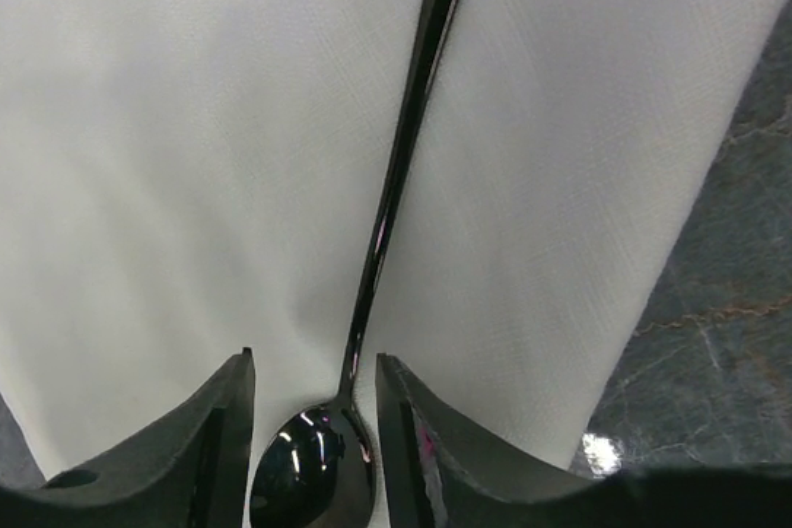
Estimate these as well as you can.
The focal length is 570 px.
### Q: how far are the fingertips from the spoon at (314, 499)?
1.8 inches

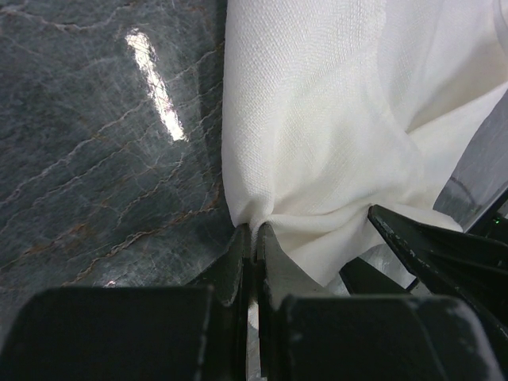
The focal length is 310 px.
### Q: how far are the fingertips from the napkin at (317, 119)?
2.4 inches

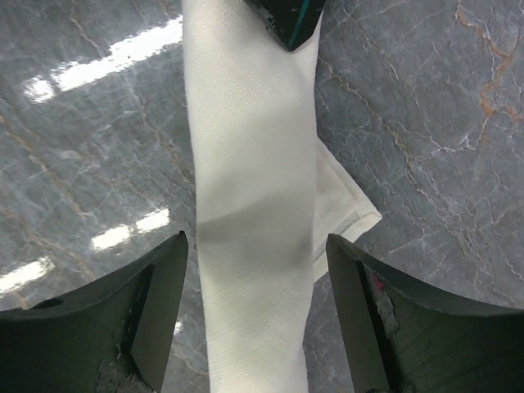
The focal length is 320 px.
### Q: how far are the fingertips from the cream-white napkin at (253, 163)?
1.4 inches

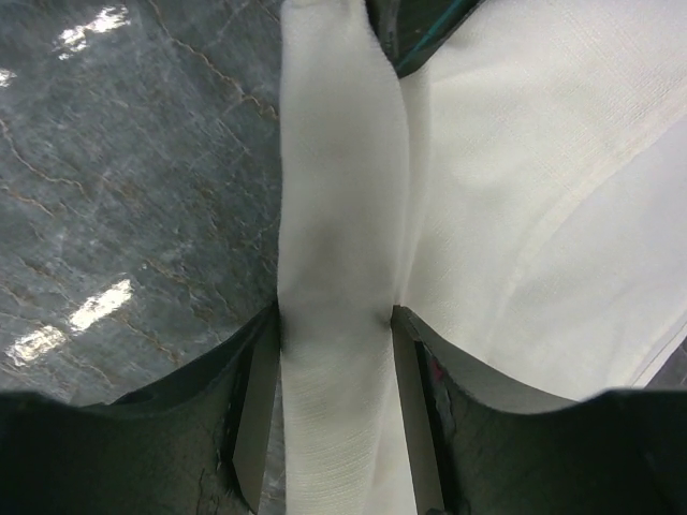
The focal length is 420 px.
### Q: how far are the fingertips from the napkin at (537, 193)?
3.8 inches

